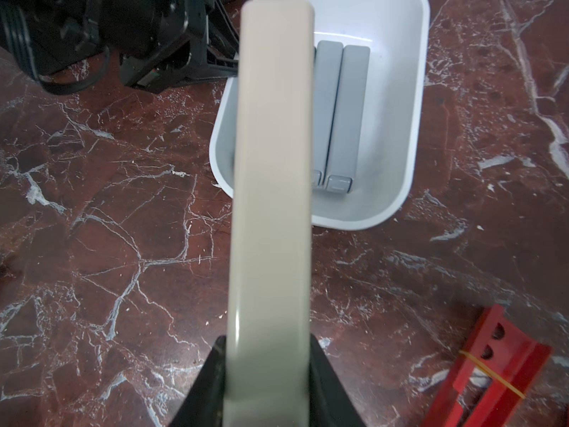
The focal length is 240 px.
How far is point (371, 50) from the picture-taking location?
29.0 cm

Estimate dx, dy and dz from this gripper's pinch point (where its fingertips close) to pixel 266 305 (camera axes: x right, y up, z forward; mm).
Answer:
(2, 23, -21)

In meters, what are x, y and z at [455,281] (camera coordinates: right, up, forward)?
(0.156, -0.059, 0.237)

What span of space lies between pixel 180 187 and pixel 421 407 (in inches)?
12.07

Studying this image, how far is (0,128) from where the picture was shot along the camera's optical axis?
312 mm

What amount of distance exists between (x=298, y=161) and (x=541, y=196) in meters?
0.29

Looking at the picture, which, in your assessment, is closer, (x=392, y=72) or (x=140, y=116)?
(x=392, y=72)

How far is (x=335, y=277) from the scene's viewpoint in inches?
9.57

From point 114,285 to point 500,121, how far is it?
445mm

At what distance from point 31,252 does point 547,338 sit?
21.08 inches

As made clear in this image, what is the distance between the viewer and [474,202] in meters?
0.25

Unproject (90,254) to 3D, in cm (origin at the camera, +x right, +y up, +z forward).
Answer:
(-22.8, -4.5, 26.2)

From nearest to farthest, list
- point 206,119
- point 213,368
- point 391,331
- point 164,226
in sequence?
point 213,368
point 391,331
point 164,226
point 206,119

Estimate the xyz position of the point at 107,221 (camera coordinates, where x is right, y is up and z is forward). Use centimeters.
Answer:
(-21.4, -0.9, 27.0)

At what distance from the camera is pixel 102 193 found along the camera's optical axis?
279 mm

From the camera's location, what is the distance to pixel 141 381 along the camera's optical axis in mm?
231

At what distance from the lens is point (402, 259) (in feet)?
0.80

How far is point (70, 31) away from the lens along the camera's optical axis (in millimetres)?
118

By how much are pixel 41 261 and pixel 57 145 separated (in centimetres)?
14.6

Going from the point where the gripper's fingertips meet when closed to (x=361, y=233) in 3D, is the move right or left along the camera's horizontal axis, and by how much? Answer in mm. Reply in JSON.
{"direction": "right", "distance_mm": 85}

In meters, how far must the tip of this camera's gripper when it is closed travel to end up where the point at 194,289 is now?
0.18

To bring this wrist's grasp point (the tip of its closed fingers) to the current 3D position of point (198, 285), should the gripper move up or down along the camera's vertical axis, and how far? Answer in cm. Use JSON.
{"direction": "down", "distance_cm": 2.1}

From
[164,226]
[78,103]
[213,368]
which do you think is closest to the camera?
[213,368]

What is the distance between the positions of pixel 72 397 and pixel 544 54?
1.980 ft

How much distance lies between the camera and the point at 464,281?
0.777ft

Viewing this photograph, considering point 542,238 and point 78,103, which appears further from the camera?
point 78,103
